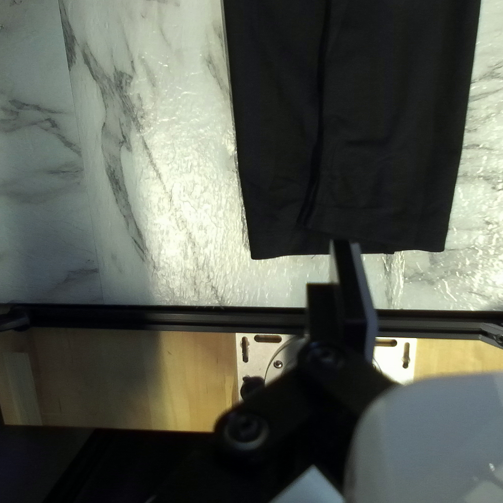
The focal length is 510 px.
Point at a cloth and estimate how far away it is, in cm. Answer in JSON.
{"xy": [352, 67], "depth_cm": 43.3}
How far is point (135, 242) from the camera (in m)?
0.509
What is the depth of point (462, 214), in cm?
47.3
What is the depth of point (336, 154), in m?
0.457
